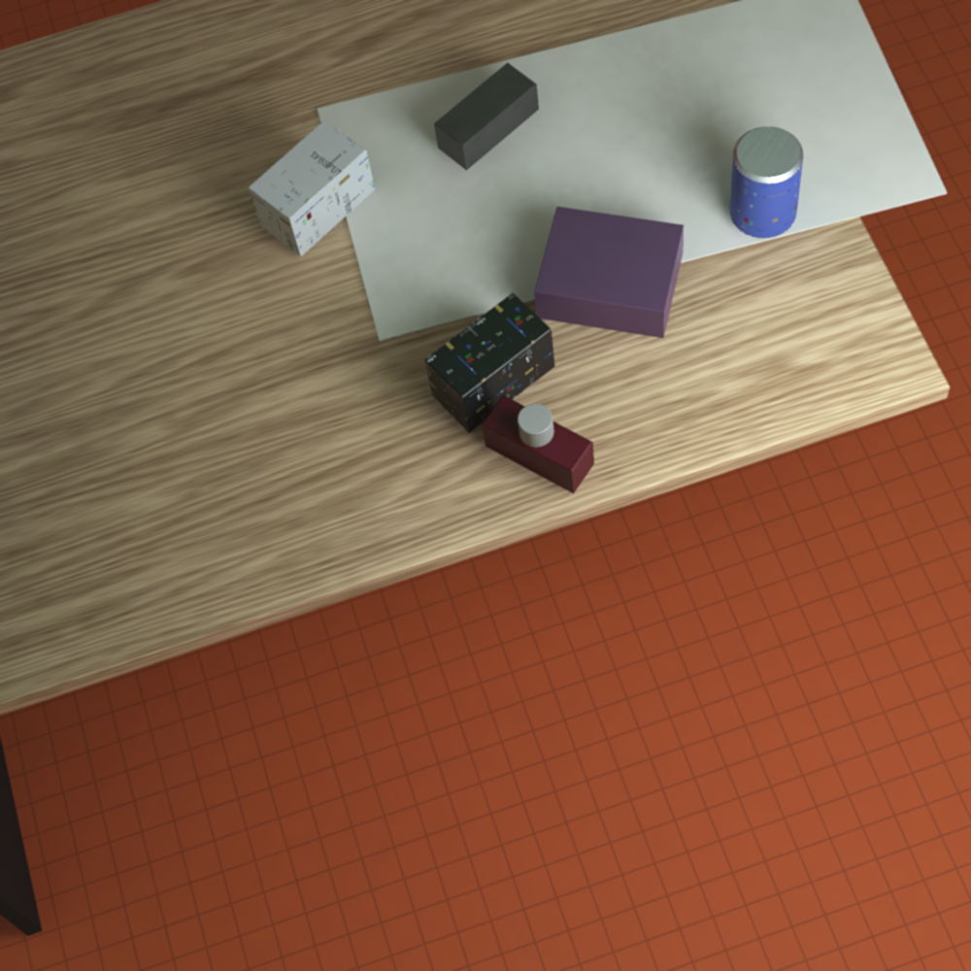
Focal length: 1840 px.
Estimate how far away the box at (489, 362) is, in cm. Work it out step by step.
Actual size ≈ 14.0 cm
Edge pixels: (439, 402), (543, 321)
Apparent size = √((543 − 439)² + (402 − 321)²) = 132 px
Distance = focal length × actual size ÷ apparent size = 1840 × 14.0 ÷ 132 = 195.2 cm
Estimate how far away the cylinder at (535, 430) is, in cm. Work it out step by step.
Actual size ≈ 4.2 cm
Edge pixels: (535, 404), (535, 446)
Apparent size = 446 − 404 = 42 px
Distance = focal length × actual size ÷ apparent size = 1840 × 4.2 ÷ 42 = 184.0 cm
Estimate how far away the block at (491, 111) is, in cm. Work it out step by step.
Actual size ≈ 12.7 cm
Edge pixels: (444, 152), (529, 79)
Apparent size = √((529 − 444)² + (152 − 79)²) = 112 px
Distance = focal length × actual size ÷ apparent size = 1840 × 12.7 ÷ 112 = 208.6 cm
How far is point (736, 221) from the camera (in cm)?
202.2
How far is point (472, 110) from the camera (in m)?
2.08
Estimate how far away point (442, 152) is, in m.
2.12
